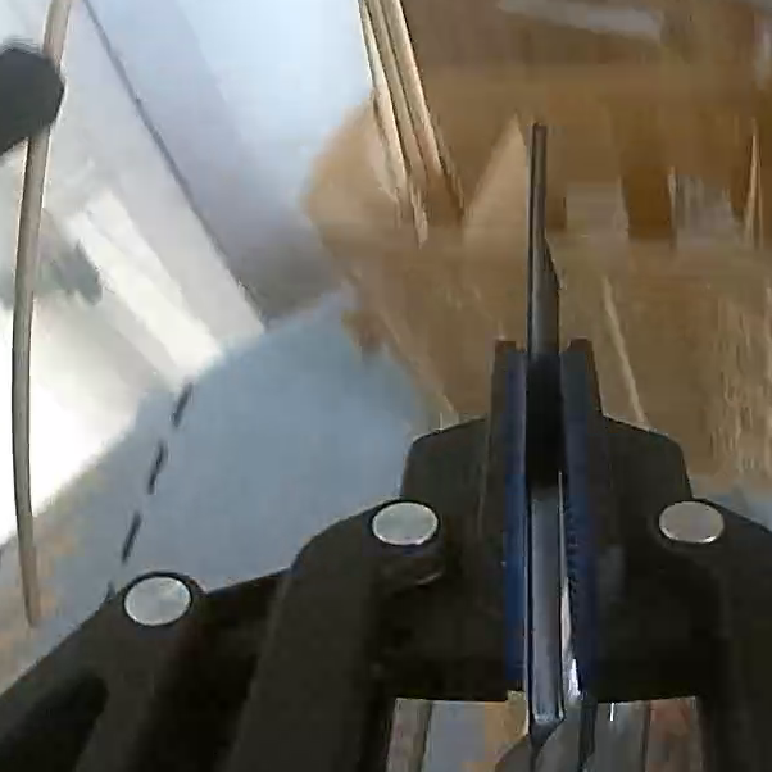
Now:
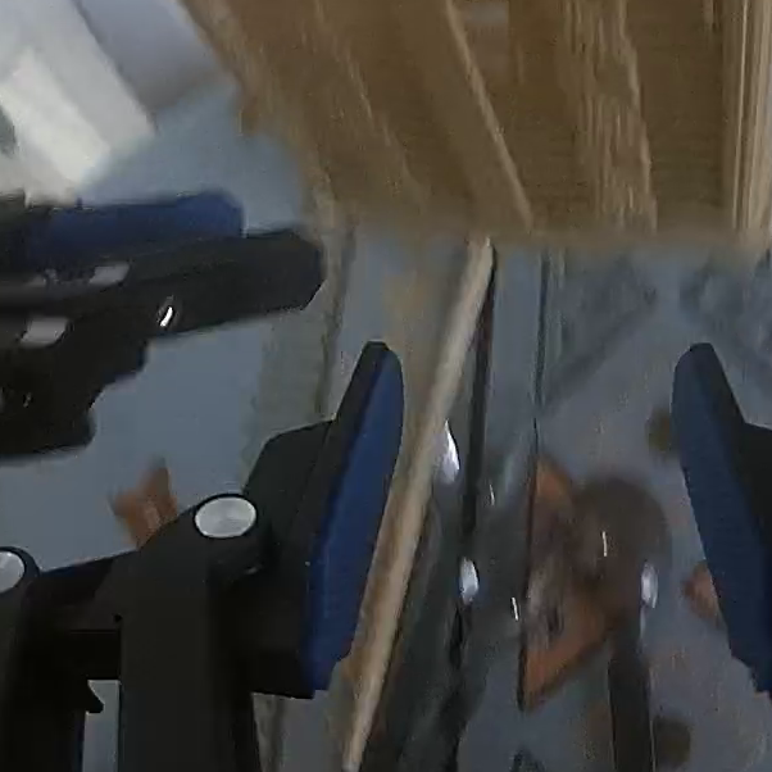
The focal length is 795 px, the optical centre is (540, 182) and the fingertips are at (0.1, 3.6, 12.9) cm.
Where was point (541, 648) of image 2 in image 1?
out of view
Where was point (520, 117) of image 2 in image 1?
[659, 385]
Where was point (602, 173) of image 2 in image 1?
[730, 435]
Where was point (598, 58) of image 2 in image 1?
[740, 350]
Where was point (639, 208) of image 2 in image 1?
[760, 462]
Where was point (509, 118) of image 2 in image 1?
[649, 384]
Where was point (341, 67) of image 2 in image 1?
[486, 325]
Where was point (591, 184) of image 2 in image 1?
[718, 439]
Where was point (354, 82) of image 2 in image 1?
[496, 337]
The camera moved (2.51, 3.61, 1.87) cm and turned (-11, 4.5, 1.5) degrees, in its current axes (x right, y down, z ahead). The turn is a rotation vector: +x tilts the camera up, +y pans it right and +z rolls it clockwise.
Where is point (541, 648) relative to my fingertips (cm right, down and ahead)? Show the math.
Match in image 1: out of view, so can't triangulate
Estimated depth ≈ 22.0 cm
Right of the camera ≈ 0.0 cm
Down from the camera ≈ 14.8 cm
Offset = (right, down, depth) - fingertips = (0.0, 14.8, 22.0) - (0.1, 3.6, 12.9) = (-0.1, 11.2, 9.1) cm
Is that point where the fingertips would close? no
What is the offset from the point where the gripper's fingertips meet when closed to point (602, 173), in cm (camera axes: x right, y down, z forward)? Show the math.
Match in image 1: (730, 435)
Lens distortion: too large to triangulate
Estimated depth ≈ 26.0 cm
Right of the camera = (x - centre x) * depth / focal length = (602 - 540) * 26.0 / 795 = 2.0 cm
Down from the camera = (y - centre y) * depth / focal length = (173 - 182) * 26.0 / 795 = -0.3 cm
Offset = (right, down, depth) - fingertips = (2.0, -0.3, 26.0) - (0.1, 3.6, 12.9) = (1.9, -3.9, 13.1) cm
Is that point where the fingertips would close? no
